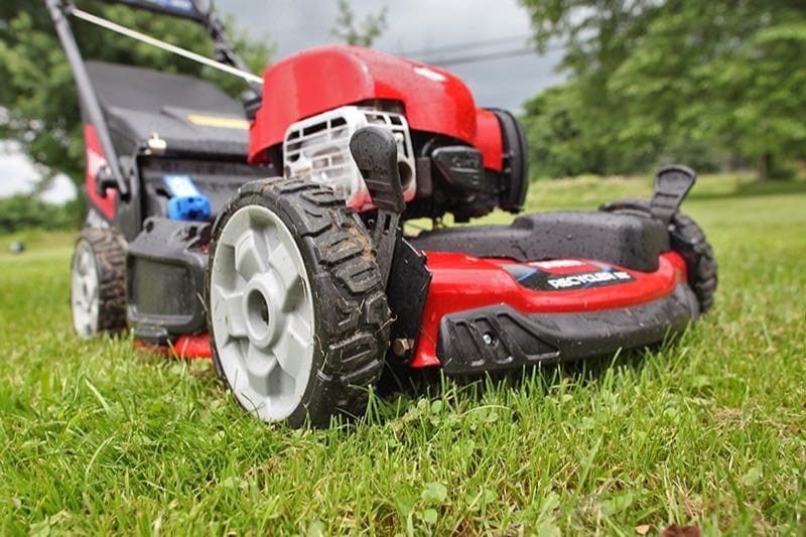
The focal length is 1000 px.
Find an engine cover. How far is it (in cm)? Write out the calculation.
Location: (334, 156)
Edges: (283, 146), (413, 158)
Size in pixels = sqrt((413 - 283)**2 + (158 - 146)**2) = 131 px
True size ~ 17.6 cm
Distance = focal length * true size / size in pixels = 1000 * 17.6 / 131 = 134.4 cm
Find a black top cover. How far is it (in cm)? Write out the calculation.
Location: (559, 239)
Edges: (408, 239), (668, 239)
Size in pixels = 668 - 408 = 260 px
True size ~ 37.5 cm
Distance = focal length * true size / size in pixels = 1000 * 37.5 / 260 = 144.2 cm
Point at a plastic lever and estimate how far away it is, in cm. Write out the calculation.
Location: (380, 189)
Edges: (372, 127), (388, 280)
Size in pixels = sqrt((388 - 372)**2 + (280 - 127)**2) = 154 px
True size ~ 17.5 cm
Distance = focal length * true size / size in pixels = 1000 * 17.5 / 154 = 113.6 cm
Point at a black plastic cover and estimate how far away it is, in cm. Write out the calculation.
Location: (555, 333)
Edges: (436, 350), (696, 313)
Size in pixels = sqrt((696 - 436)**2 + (350 - 313)**2) = 263 px
True size ~ 30.9 cm
Distance = focal length * true size / size in pixels = 1000 * 30.9 / 263 = 117.5 cm
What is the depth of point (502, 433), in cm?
109.5
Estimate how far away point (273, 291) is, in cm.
117.5
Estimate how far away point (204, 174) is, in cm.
192.4
